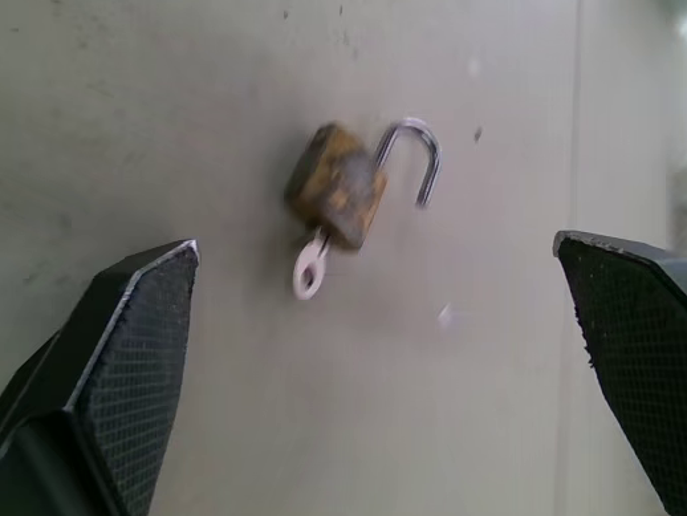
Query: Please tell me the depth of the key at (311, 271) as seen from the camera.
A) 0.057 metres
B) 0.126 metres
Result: B)
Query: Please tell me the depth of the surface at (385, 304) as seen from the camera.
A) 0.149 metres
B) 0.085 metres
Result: A)
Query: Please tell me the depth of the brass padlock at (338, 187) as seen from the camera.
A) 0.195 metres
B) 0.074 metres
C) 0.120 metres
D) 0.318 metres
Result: C)
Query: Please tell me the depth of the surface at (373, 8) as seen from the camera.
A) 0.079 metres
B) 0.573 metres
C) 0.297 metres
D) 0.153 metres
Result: D)
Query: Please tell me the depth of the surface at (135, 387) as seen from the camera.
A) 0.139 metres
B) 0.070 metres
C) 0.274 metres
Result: B)
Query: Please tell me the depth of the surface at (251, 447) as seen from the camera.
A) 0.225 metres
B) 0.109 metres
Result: B)
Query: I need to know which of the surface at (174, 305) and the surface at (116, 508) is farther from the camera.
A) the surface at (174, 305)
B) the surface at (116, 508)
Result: A)
